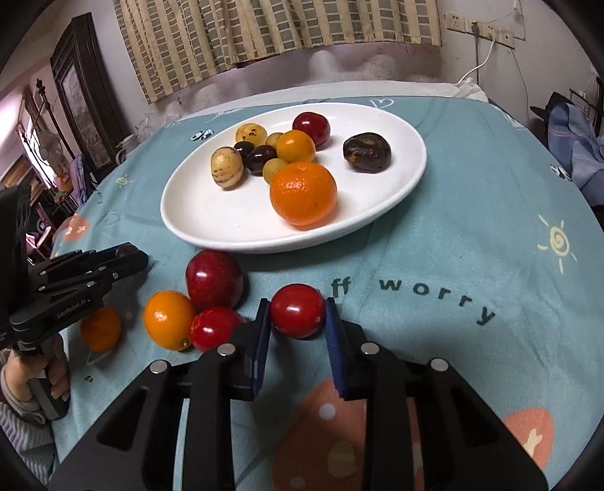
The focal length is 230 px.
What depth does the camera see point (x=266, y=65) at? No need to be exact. 80 cm
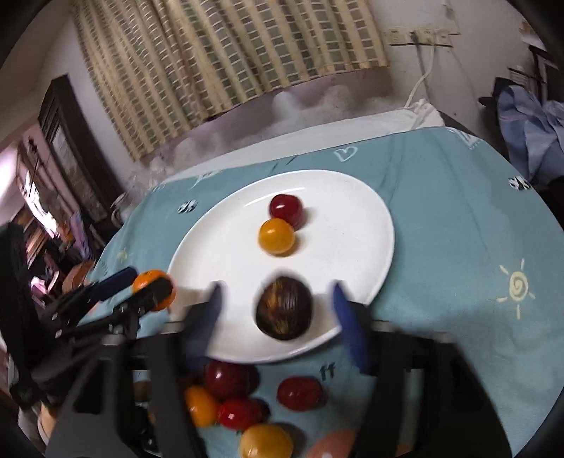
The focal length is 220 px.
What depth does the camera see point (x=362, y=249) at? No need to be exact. 20 cm
